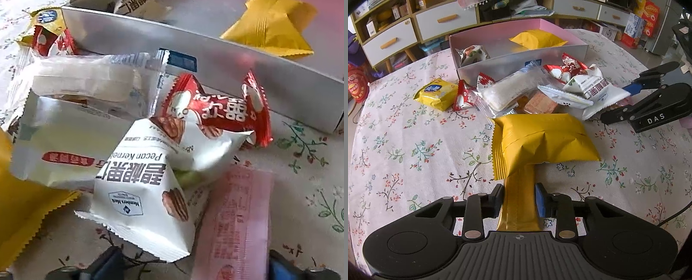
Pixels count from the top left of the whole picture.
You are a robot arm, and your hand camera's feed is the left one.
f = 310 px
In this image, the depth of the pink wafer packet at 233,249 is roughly 12 cm.
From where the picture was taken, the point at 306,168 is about 19 cm away.
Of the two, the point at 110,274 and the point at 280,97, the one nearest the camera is the point at 110,274.
